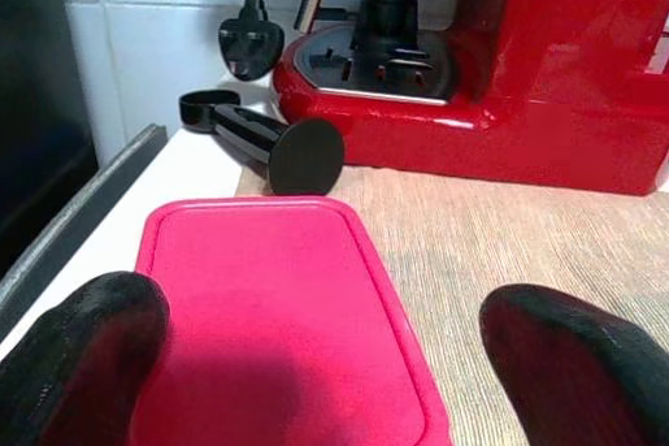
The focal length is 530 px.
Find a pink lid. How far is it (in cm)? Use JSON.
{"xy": [281, 328], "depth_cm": 12.0}
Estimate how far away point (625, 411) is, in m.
0.064
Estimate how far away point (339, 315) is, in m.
0.125
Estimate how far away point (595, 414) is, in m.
0.070
